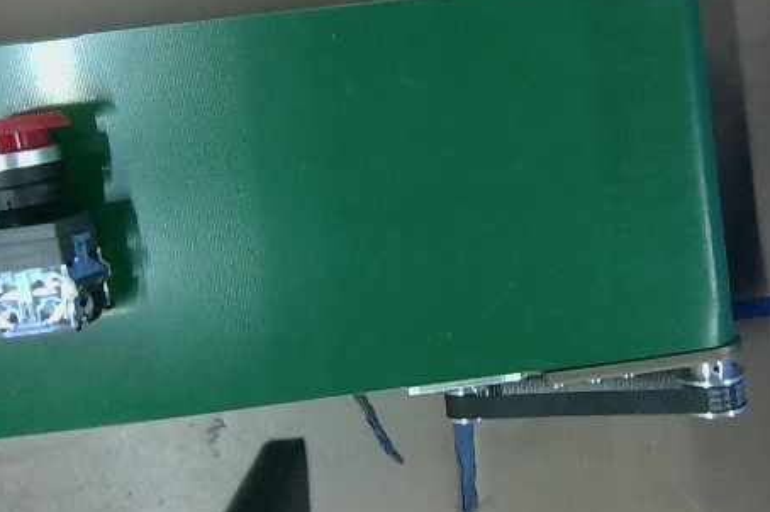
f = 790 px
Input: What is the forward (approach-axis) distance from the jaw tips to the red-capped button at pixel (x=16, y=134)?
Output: Approximately 5.2in.
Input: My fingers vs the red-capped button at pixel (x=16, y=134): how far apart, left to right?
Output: Something like 7.2in left.
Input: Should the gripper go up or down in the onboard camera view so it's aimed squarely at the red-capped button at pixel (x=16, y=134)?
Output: That's a move up.
